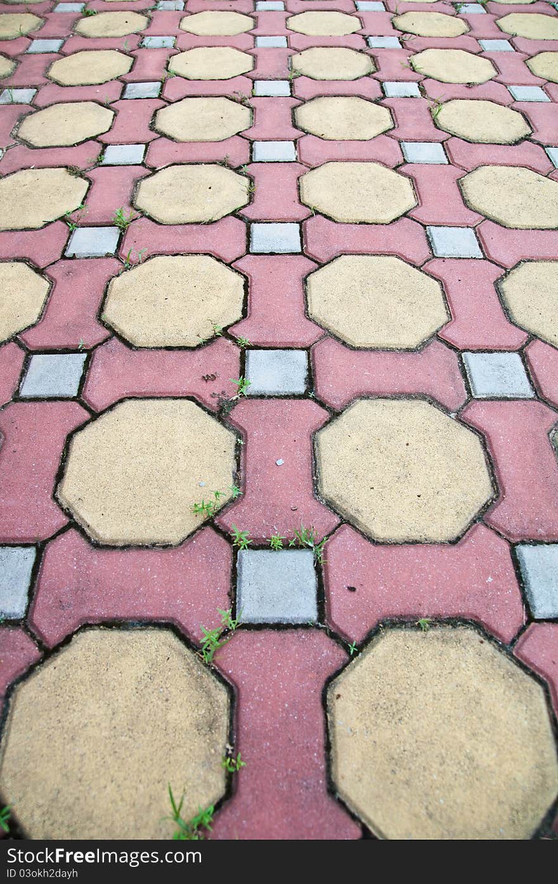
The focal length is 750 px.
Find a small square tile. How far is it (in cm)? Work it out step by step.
Location: (277, 586)
Opposite edges: (238, 579), (316, 593)
Size in the image = √((316 - 238)² + (593 - 579)²) = 79 px
Actual size ≈ 7.9 cm
Distance = focal length · actual size / size in the image = 750 · 7.9 / 79 = 75.0 cm
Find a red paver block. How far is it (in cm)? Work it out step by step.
Location: (282, 737)
Opposite edges: (277, 631), (286, 838)
Size in the image = √((286 - 277)² + (838 - 631)²) = 207 px
Actual size ≈ 18.4 cm
Distance = focal length · actual size / size in the image = 750 · 18.4 / 207 = 66.7 cm
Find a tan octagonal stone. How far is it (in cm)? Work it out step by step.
Location: (145, 471)
Opposite edges: (64, 507), (230, 431)
Size in the image = √((230 - 64)² + (507 - 431)²) = 183 px
Actual size ≈ 20.3 cm
Distance = focal length · actual size / size in the image = 750 · 20.3 / 183 = 83.2 cm
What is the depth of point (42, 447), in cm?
85.1
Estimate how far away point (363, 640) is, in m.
0.717
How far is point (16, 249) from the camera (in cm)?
109.2
